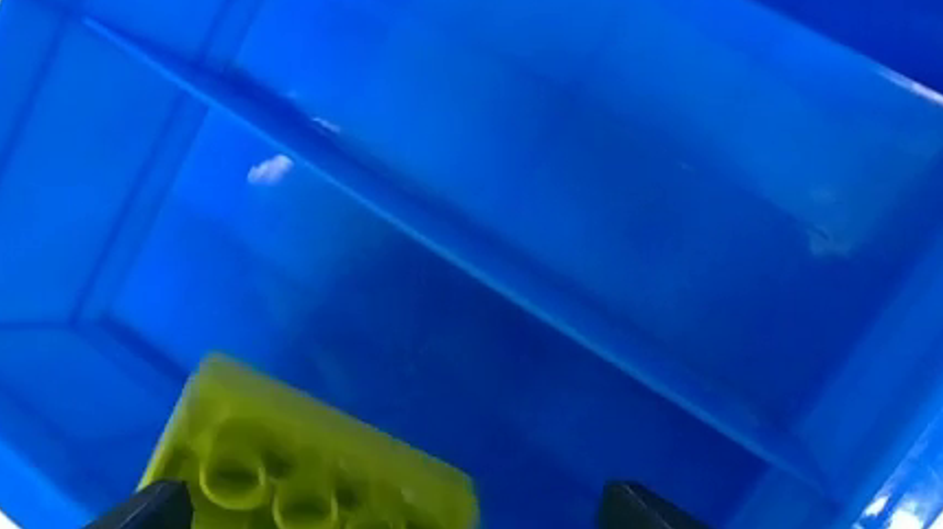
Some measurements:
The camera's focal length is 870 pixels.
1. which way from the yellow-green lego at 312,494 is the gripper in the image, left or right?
right
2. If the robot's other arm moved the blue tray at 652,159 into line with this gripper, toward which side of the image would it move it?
left
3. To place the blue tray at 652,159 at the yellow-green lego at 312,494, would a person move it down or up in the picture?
down
